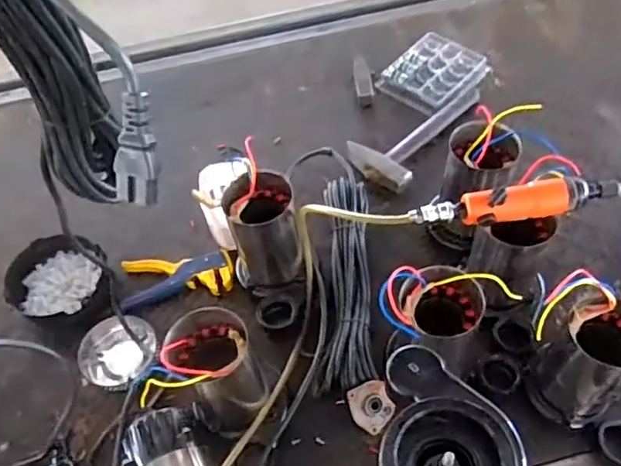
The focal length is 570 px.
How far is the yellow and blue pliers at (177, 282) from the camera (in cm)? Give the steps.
Edges: (121, 300), (230, 287)
True size across the line of sight: about 16.5 cm
Size in the image = sqrt((230 - 121)^2 + (300 - 287)^2) = 110 px
Distance = focal length * true size / size in the image = 570 * 16.5 / 110 = 85.5 cm
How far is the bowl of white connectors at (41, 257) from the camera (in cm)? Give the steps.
Edges: (3, 283), (107, 283)
True size across the line of sight: about 15.7 cm
Size in the image = 107 - 3 = 104 px
Distance = focal length * true size / size in the image = 570 * 15.7 / 104 = 86.0 cm
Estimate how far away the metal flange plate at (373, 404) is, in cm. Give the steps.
Edges: (356, 386), (379, 435)
True size across the line of sight: about 6.8 cm
Size in the image = sqrt((379 - 356)^2 + (435 - 386)^2) = 54 px
Distance = focal length * true size / size in the image = 570 * 6.8 / 54 = 71.8 cm
